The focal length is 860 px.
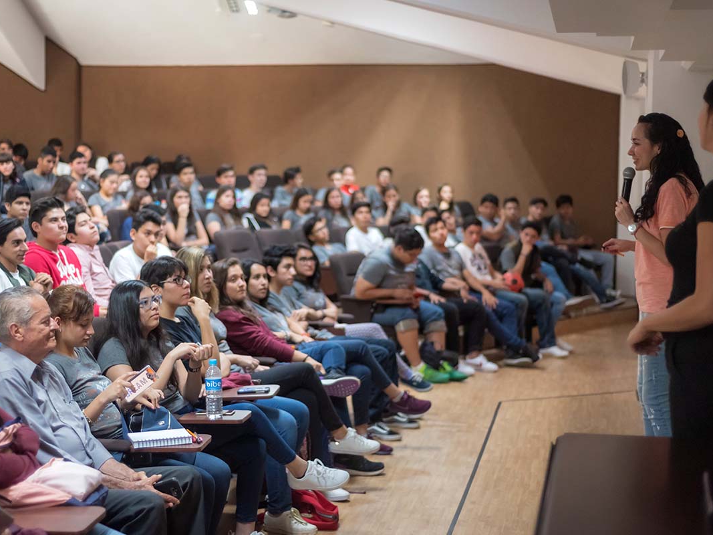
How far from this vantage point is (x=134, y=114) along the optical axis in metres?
10.2

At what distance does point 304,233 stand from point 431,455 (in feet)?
9.27

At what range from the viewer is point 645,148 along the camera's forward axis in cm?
247

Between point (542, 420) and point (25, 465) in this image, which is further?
point (542, 420)

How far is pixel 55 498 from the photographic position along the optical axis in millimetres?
1882

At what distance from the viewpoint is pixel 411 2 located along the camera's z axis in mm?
4909

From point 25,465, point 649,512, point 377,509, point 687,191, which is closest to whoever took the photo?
point 649,512

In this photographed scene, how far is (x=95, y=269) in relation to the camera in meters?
4.34

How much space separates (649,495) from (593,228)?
8.89 metres

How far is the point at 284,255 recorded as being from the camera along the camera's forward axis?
4.32 m

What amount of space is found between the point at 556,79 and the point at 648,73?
16.5ft

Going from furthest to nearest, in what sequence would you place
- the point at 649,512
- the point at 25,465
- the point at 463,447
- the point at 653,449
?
1. the point at 463,447
2. the point at 25,465
3. the point at 653,449
4. the point at 649,512

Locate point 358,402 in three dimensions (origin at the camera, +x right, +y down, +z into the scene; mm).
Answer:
(9, 622, 3977)

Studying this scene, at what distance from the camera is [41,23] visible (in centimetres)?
916

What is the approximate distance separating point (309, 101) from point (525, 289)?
188 inches

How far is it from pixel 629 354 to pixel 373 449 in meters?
3.17

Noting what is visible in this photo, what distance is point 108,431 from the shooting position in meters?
2.45

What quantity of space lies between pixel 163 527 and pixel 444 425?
253cm

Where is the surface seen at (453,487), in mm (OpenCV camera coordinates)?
(398, 901, 3553)

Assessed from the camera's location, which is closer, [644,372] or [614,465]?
[614,465]

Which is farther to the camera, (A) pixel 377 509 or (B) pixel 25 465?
(A) pixel 377 509

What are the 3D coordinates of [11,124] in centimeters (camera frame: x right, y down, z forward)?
(-357, -148, 891)

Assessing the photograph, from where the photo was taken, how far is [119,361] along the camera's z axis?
269 centimetres
